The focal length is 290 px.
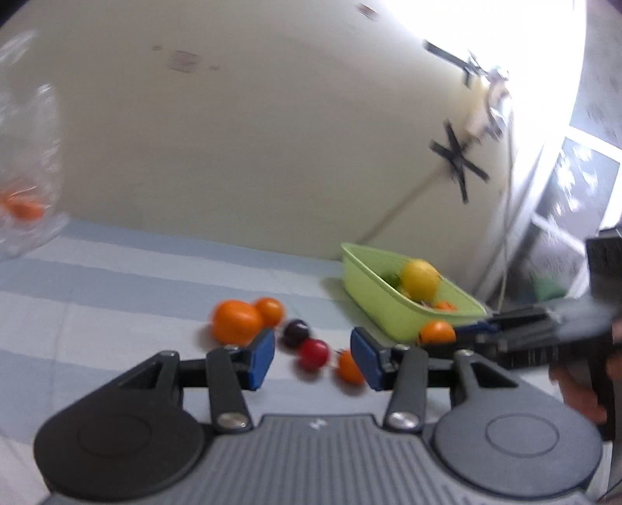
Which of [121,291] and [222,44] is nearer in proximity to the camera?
[121,291]

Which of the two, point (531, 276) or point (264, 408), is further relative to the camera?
point (531, 276)

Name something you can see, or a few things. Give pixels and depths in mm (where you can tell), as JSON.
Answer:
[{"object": "basket", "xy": [392, 307], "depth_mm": 293}, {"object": "dark fruit", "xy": [296, 332], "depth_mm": 233}, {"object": "small orange fruit", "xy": [348, 368]}, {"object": "red tomato", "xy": [313, 354], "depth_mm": 212}]

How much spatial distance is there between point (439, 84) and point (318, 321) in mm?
449

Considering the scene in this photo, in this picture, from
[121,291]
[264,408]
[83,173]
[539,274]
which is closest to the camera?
[264,408]

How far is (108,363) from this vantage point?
5.63 inches

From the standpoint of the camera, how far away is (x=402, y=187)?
0.49 m

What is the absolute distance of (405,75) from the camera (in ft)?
1.22

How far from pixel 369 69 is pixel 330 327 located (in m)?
0.36

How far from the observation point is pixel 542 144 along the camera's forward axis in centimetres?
55.3

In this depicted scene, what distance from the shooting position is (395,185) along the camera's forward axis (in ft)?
1.58

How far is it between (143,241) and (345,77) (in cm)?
34.6

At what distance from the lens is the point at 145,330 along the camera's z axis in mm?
185

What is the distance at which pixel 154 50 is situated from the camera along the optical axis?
8.77 inches

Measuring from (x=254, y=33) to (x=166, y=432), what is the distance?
0.39 m

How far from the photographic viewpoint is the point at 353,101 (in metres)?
0.37

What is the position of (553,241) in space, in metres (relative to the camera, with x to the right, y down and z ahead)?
(0.607, -0.066, 0.561)

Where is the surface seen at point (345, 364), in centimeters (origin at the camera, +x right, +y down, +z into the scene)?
(2.2, 7.7, 21.6)
